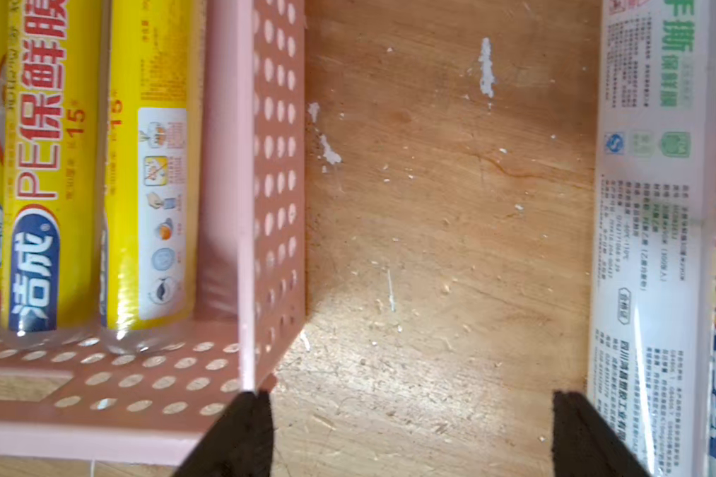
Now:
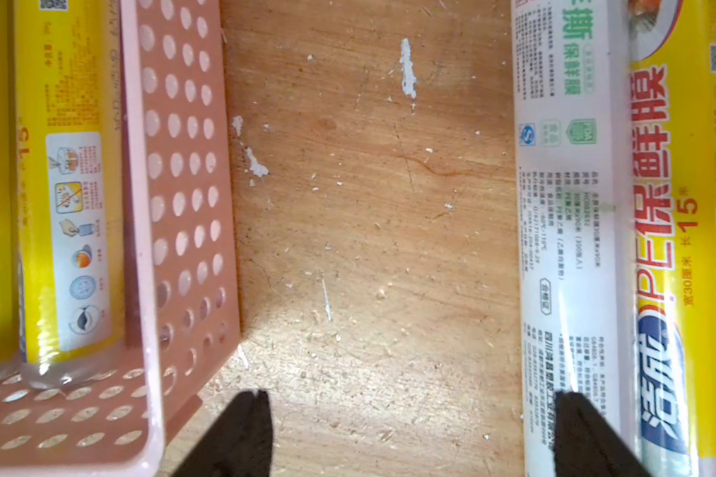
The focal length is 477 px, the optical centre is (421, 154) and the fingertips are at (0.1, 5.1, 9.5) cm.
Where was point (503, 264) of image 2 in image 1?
[570, 269]
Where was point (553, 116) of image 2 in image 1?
[646, 127]
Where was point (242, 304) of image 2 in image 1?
[308, 288]
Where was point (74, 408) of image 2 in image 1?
[153, 376]
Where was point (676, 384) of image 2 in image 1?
out of view
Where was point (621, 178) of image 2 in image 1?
[710, 194]
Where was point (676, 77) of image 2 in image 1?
out of view
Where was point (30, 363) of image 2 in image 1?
[109, 328]
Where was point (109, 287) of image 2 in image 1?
[186, 261]
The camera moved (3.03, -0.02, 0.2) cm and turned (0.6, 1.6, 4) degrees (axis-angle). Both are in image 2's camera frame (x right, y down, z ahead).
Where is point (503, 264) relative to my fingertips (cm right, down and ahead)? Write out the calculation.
Match in image 1: (570, 269)
Lens distortion: small
With the camera's turn undone = (570, 269) rotated by (-0.6, -1.6, -4) degrees = (564, 263)
Parallax in x = 564 - 503 = 61 px
Pixels from centre = 564 - 421 = 143 px
Depth = (focal length × move right - pixels from centre × move ahead) / parallax = (477 × 3.03 - 143 × 0.2) / 61 = (1445.31 - 28.6) / 61 = 1416.71 / 61 = 23.2 cm
Right of the camera ≈ 4.0 cm
Down from the camera ≈ 5.0 cm
From the fingertips = (right, down, depth) - fingertips = (4.0, 5.0, 23.2) - (0.1, 5.1, 9.5) = (3.9, -0.1, 13.7) cm
Between the fingers? no
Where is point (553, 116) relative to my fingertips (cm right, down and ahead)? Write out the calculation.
Match in image 1: (646, 127)
Lens distortion: small
With the camera's turn undone = (646, 127) rotated by (-0.6, -1.6, -4) degrees = (628, 117)
Parallax in x = 628 - 553 = 75 px
Pixels from centre = 628 - 421 = 207 px
Depth = (focal length × move right - pixels from centre × move ahead) / parallax = (477 × 3.03 - 207 × 0.2) / 75 = (1445.31 - 41.4) / 75 = 1403.91 / 75 = 18.7 cm
Right of the camera = (x - centre x) × depth / focal length = (553 - 421) × 18.7 / 477 = 5.2 cm
Down from the camera = (y - centre y) × depth / focal length = (116 - 154) × 18.7 / 477 = -1.5 cm
From the fingertips = (right, down, depth) - fingertips = (5.2, -1.5, 18.7) - (0.1, 5.1, 9.5) = (5.1, -6.6, 9.2) cm
Between the fingers? no
